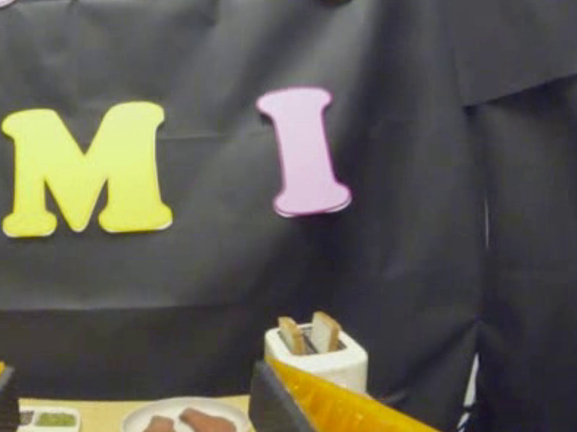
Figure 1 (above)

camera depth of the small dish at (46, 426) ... 0.61 m
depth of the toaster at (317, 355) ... 0.64 m
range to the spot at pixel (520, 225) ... 0.97 m
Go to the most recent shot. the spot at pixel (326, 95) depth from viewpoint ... 1.03 m
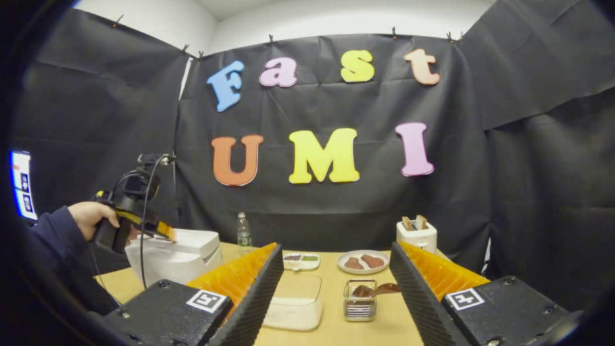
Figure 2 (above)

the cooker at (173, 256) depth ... 0.38 m
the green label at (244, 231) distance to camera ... 0.89 m
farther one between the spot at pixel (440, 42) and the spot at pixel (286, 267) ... The spot at pixel (440, 42)
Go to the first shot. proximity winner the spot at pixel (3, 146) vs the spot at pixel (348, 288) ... The spot at pixel (3, 146)
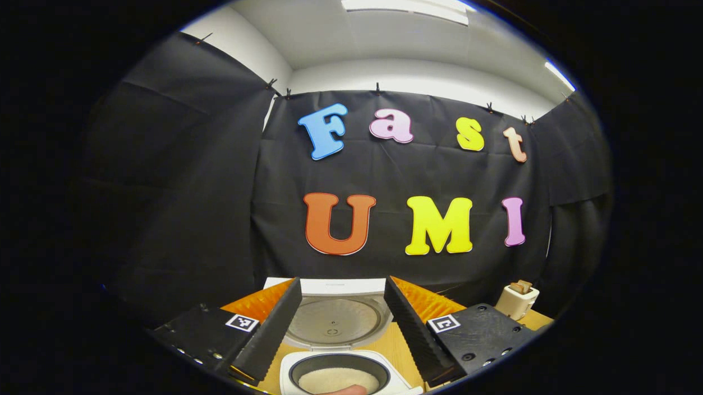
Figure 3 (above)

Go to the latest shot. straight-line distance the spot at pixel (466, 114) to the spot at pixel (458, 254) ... 0.96 m
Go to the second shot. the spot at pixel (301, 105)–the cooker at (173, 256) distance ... 1.04 m
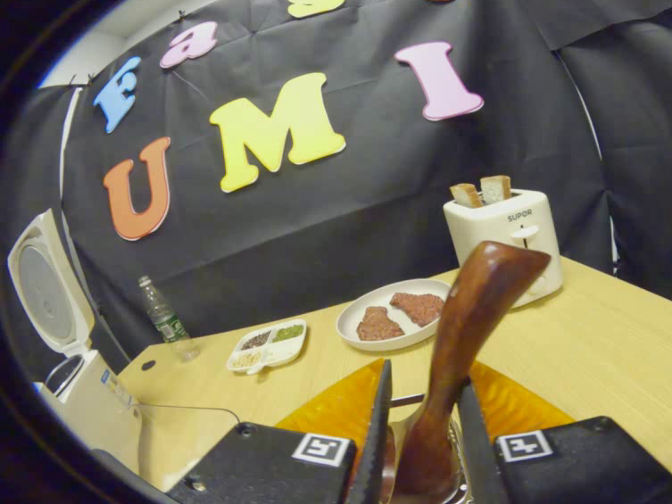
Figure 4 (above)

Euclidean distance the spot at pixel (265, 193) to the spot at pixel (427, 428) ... 0.70 m
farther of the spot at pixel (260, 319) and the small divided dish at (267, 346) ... The spot at pixel (260, 319)
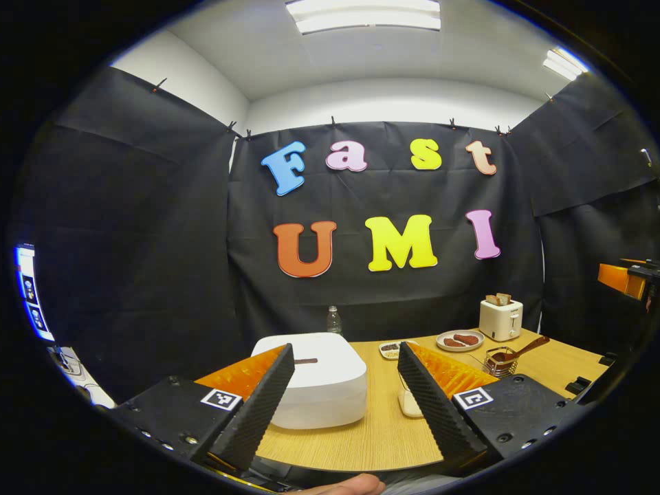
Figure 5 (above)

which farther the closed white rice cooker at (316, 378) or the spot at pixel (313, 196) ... The spot at pixel (313, 196)
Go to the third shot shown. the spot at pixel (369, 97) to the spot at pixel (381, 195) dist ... 0.69 m
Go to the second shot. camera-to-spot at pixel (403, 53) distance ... 1.04 m
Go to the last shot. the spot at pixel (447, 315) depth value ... 0.95 m
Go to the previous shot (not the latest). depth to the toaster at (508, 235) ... 0.30 m
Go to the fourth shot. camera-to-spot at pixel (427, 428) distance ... 0.10 m
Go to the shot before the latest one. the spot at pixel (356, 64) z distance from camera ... 0.64 m
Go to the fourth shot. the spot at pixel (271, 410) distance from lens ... 0.31 m
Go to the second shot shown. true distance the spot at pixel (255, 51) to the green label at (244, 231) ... 1.24 m
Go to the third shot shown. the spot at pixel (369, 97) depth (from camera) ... 0.93 m
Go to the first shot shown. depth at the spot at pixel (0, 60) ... 0.85 m
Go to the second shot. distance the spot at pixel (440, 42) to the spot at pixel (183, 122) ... 1.78 m
